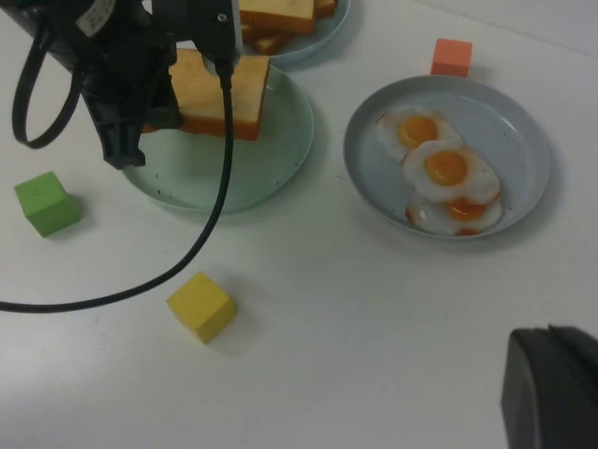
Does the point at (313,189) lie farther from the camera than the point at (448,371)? Yes
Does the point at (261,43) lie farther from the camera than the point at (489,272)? Yes
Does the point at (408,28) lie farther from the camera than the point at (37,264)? Yes
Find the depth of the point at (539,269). 47.2 cm
